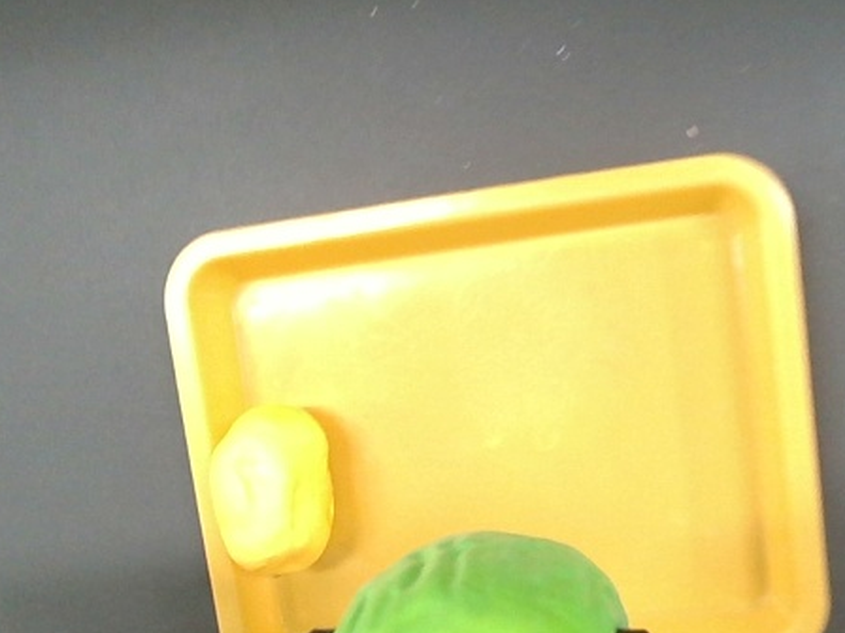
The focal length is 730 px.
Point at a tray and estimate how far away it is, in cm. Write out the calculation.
Position in the image: (564, 358)
Edges: (191, 467), (811, 405)
Size in pixels = sqrt((811 - 191)^2 + (467 - 405)^2) = 623 px
True size ≈ 32.6 cm
Distance from the camera = focal length * true size / size in pixels = 730 * 32.6 / 623 = 38.2 cm
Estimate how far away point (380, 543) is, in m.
0.419
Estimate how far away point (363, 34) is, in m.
0.393
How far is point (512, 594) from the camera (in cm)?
14.8
